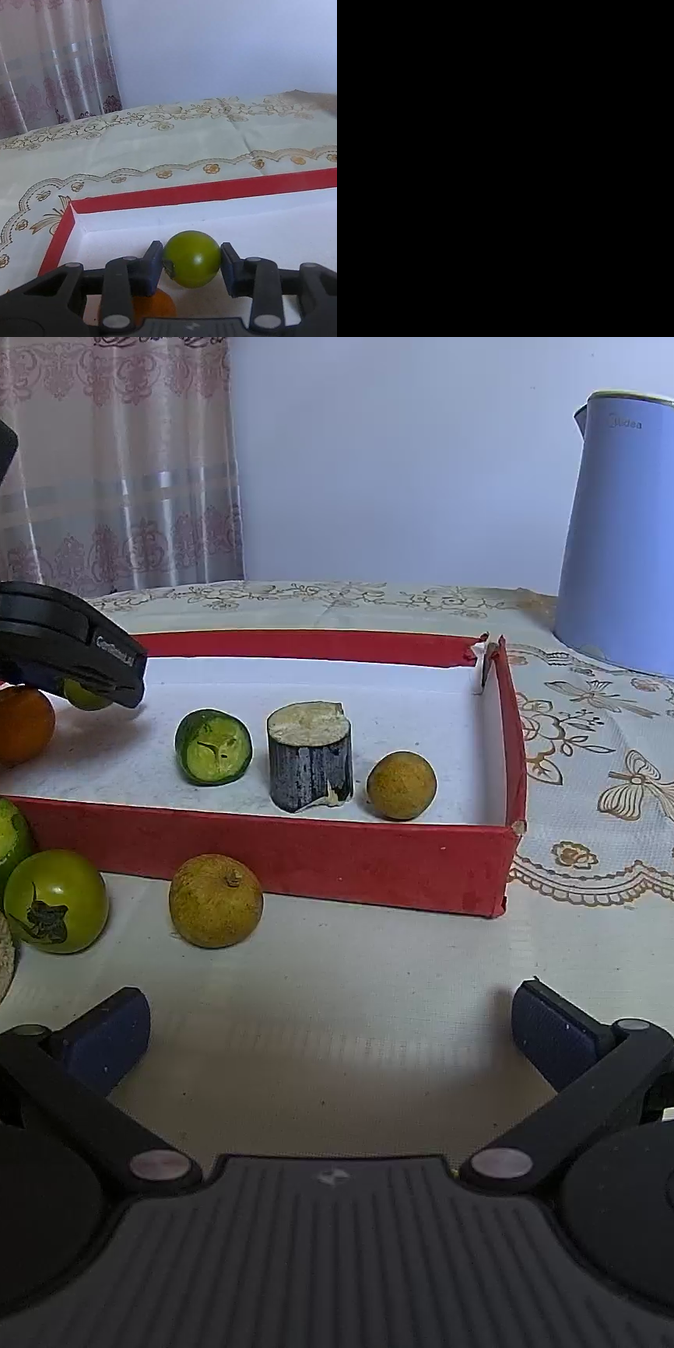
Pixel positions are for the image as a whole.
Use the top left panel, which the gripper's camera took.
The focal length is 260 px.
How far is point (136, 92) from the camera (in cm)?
112.5
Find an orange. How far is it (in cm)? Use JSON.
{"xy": [158, 306], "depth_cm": 12.1}
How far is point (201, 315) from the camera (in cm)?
14.7
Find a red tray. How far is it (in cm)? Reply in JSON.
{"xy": [234, 187], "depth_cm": 20.6}
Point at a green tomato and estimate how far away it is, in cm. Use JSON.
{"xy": [192, 259], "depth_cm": 13.4}
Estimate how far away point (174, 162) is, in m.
0.309
